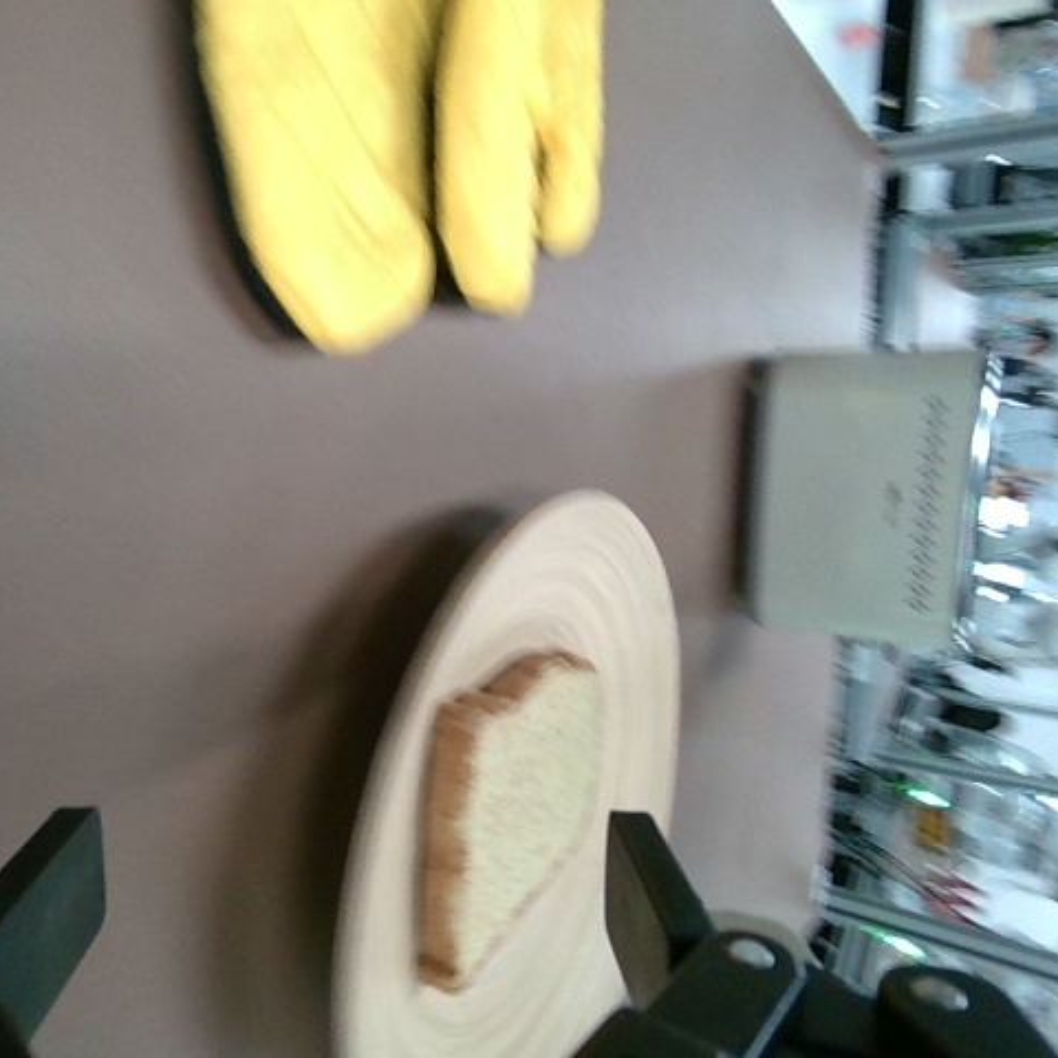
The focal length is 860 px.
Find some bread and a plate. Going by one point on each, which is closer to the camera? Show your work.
Bread: at (516, 748), depth ≈ 33.5 cm
Plate: at (569, 578), depth ≈ 38.9 cm
Depths: 33.5 < 38.9
Closer: bread
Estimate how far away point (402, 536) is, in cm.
33.1
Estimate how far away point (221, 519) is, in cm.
25.5
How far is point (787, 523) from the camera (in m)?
0.72
